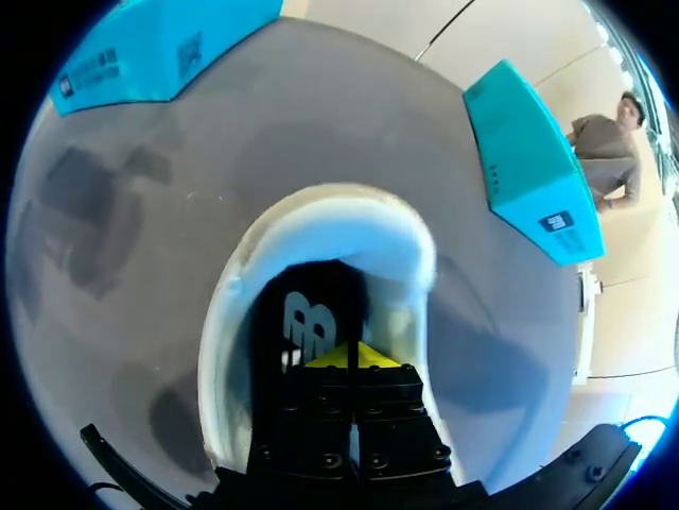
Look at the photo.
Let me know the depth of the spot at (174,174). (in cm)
About 12.5 cm.

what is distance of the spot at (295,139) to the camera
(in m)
About 0.170 m.

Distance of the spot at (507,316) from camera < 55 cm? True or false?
True.

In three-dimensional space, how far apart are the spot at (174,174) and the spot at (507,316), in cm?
About 39.0 cm.

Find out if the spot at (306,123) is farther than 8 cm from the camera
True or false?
True.

